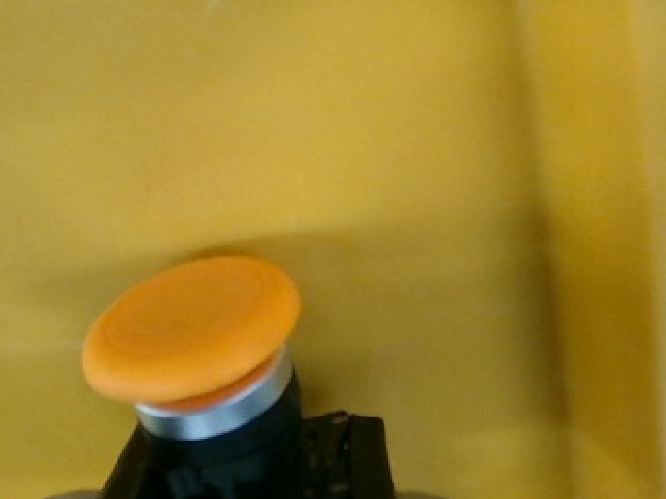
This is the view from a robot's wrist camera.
width across the yellow button ... 3.9cm
